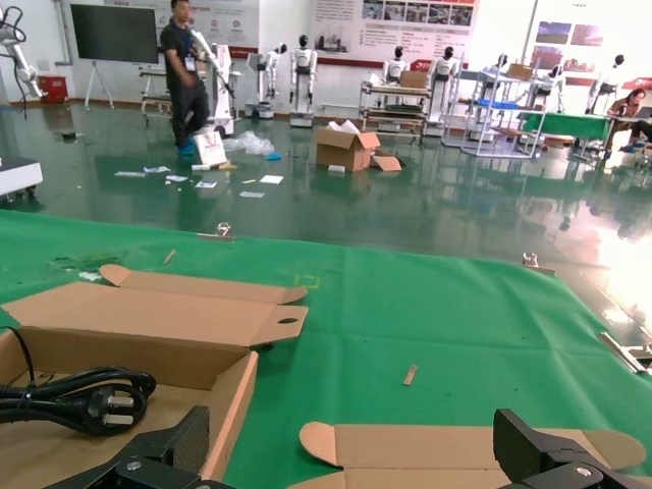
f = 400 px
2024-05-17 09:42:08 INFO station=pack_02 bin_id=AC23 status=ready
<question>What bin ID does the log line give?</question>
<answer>The bin ID is AC23.</answer>
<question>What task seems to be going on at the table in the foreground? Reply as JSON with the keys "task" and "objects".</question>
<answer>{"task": "packing or unpacking a cable", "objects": ["black cable with plug", "open cardboard boxes"]}</answer>
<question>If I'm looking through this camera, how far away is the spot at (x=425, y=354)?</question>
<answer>Roughly 0.49 metres.</answer>
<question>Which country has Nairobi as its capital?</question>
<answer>Nairobi is the capital of Kenya.</answer>
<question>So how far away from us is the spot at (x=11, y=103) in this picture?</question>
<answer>Roughly 4.93 metres.</answer>
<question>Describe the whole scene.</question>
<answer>Open cardboard boxes sit on a green-covered table in the foreground, and the one on the left holds a coiled black cable with a plug. Beyond the table is a large room with a shiny green floor, some scattered papers and packaging, and a man in dark clothes on his feet. Several white robots, carts and wall posters line the back of the room.</answer>
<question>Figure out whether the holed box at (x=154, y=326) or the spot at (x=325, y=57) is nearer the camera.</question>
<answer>The holed box at (x=154, y=326).</answer>
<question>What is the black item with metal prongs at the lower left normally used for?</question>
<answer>Connecting a device to mains power</answer>
